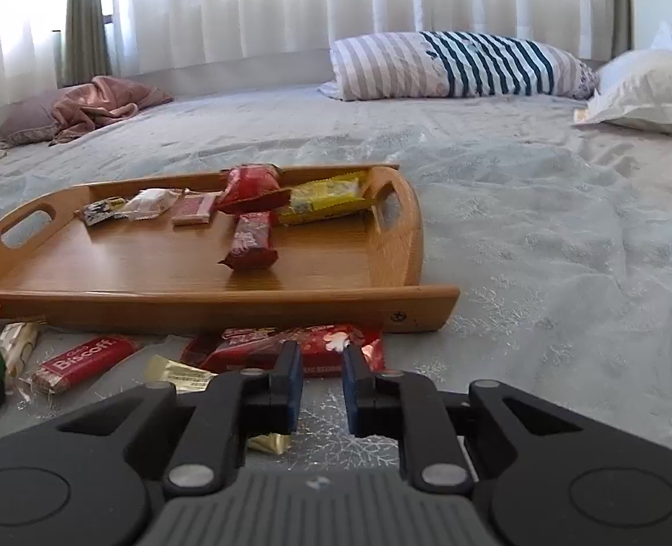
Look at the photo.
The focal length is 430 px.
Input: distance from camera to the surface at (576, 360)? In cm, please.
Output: 18.9 cm
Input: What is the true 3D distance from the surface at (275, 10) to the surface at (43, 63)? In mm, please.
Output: 950 mm
